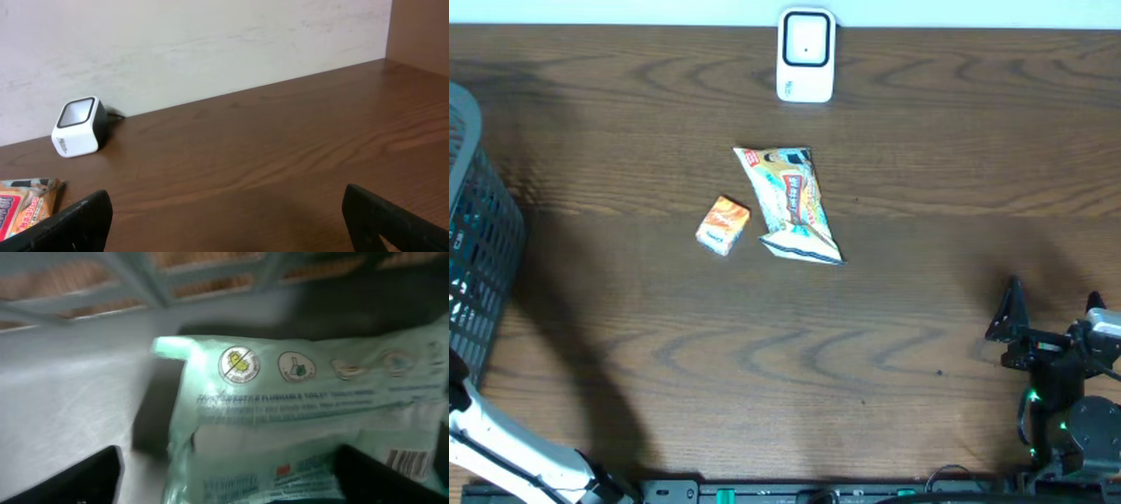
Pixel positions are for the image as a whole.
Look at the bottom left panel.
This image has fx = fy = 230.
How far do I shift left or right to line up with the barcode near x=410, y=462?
Right: 76 mm
